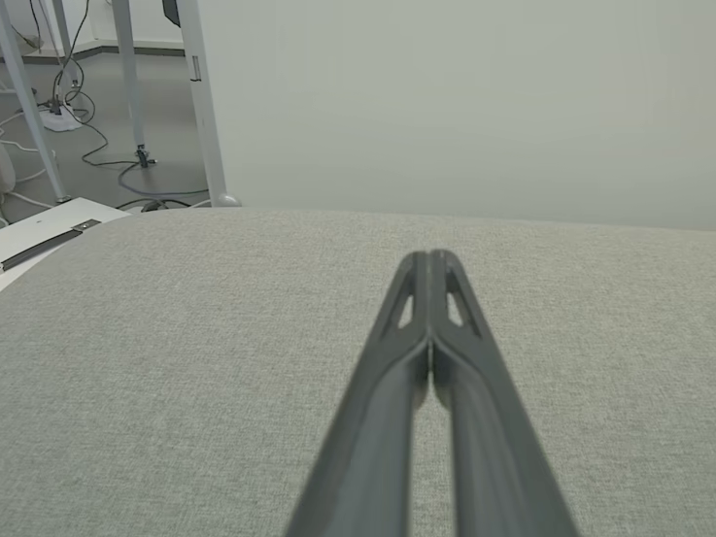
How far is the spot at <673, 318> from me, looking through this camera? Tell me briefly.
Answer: It's about 31.1cm away.
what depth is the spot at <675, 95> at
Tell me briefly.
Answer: 50.5cm from the camera.
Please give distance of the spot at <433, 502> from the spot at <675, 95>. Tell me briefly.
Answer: Close to 54.2cm.
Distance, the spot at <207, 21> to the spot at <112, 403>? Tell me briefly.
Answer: It comes to 40.7cm.
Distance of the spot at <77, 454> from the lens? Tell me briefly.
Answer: 24.8cm, roughly.
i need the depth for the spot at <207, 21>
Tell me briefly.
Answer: The spot at <207, 21> sits about 50.2cm away.
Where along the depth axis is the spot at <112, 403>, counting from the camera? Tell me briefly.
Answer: Roughly 27.5cm from the viewpoint.
